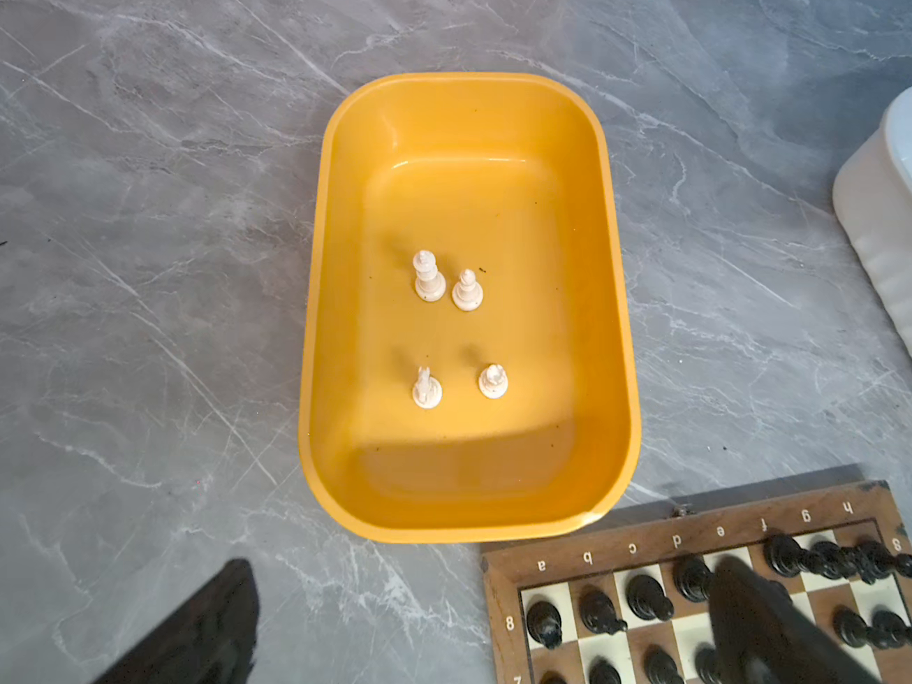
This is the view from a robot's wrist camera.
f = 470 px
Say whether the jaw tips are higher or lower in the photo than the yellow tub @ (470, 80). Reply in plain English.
The jaw tips are lower in the photo.
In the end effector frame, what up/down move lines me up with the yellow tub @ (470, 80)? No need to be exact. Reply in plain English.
Move 8 centimeters up.
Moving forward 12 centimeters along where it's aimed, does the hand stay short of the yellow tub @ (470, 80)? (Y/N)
Y
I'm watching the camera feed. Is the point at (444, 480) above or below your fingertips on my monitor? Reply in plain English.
In the photo, the point at (444, 480) is above the fingertips.
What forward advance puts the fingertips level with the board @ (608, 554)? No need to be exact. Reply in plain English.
11 centimeters ahead.
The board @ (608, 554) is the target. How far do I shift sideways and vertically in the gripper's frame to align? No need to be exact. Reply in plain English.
It's 7 centimeters right and 14 centimeters down.
